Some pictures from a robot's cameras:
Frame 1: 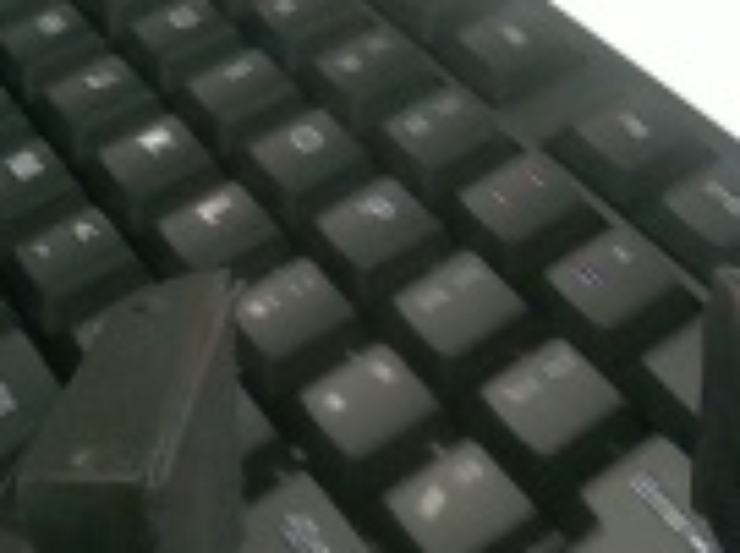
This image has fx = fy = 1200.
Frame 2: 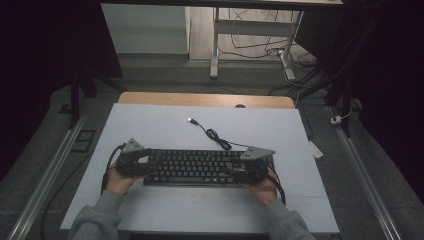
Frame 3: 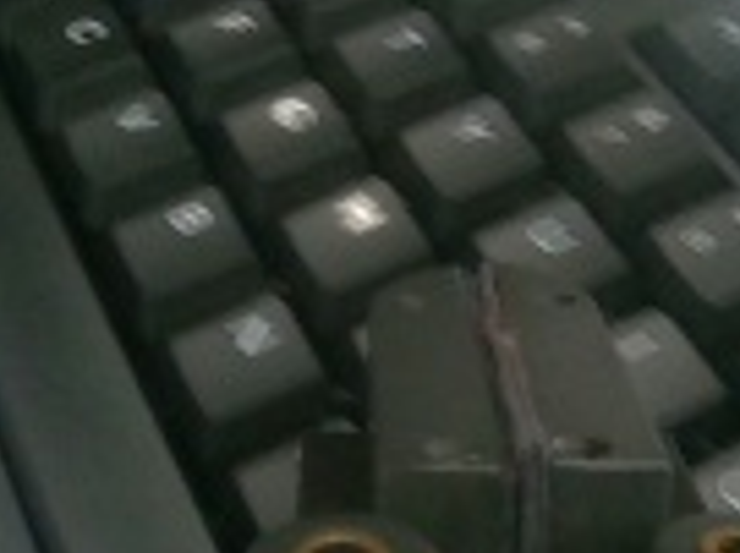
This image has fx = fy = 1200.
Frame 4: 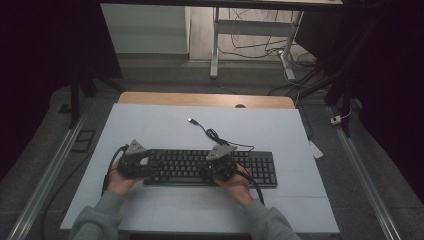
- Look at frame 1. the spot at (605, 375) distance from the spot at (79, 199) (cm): 8.3
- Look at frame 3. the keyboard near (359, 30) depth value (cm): 16.7
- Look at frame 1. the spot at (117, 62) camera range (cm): 20.0
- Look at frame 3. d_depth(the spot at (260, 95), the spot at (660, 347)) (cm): 2.6
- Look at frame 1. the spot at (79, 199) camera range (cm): 18.2
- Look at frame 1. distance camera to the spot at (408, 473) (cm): 15.0
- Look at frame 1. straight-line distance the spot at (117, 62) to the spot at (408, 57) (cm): 4.9
